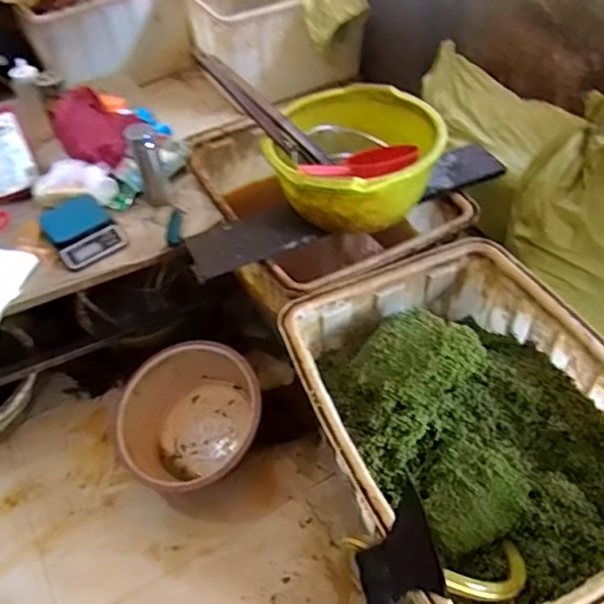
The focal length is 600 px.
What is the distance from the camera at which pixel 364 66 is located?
2686 mm

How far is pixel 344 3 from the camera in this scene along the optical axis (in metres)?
2.398

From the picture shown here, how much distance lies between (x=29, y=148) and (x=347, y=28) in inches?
55.71

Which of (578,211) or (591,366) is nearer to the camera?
(591,366)

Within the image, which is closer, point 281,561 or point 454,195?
point 281,561

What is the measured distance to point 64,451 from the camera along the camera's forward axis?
1.578 meters

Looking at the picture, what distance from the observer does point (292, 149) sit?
1410 mm

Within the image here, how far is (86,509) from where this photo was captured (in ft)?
4.805

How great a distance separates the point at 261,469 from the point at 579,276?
908 millimetres

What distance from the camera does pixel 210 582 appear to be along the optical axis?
1.340 metres

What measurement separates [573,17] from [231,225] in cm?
127.0

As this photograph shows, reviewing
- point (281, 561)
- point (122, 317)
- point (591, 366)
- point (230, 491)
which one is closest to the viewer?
point (591, 366)

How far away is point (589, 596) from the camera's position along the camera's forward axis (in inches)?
34.70

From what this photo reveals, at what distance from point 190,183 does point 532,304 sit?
95.4 centimetres

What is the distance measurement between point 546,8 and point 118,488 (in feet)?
6.268

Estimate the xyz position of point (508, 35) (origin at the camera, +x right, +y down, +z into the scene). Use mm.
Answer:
(711, -919, 2072)

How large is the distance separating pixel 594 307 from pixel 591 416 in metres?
0.374

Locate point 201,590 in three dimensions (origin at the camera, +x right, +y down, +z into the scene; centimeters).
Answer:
(-22.3, 63.8, 133.0)

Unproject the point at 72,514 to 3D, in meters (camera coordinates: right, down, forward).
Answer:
(-0.556, 0.516, 1.458)

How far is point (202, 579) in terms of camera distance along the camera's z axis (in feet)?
4.422

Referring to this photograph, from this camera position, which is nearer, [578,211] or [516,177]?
[578,211]

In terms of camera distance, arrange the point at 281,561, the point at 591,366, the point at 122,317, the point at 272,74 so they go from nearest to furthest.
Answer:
the point at 591,366 < the point at 281,561 < the point at 122,317 < the point at 272,74

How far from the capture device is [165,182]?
161.1 centimetres
